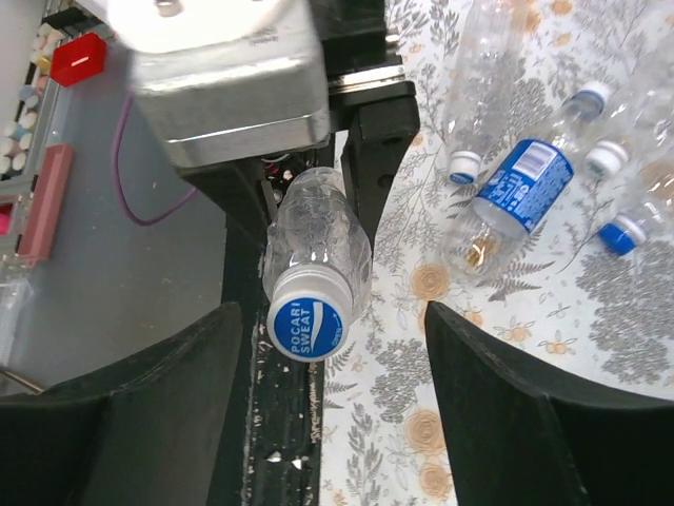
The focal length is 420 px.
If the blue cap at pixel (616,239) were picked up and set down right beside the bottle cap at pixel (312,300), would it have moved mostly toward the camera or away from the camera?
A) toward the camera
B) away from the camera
A)
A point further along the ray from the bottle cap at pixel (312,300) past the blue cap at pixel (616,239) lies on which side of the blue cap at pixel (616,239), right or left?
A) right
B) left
A)
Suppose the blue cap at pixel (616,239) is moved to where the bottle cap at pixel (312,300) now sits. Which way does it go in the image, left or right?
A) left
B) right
A)
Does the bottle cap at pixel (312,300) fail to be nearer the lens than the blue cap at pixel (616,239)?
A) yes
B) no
B)
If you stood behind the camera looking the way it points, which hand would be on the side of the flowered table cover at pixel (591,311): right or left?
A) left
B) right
B)
